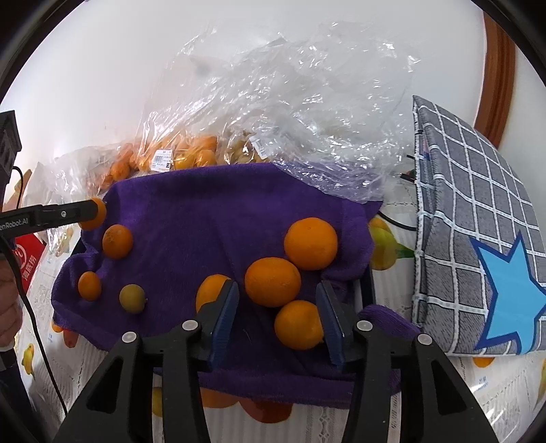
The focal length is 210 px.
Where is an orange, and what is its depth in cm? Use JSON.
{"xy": [311, 239], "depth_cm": 15.2}
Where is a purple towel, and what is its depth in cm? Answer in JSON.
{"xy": [196, 223], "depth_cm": 21.7}
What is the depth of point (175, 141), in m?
0.290
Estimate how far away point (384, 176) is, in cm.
17.4
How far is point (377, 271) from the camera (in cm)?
16.9
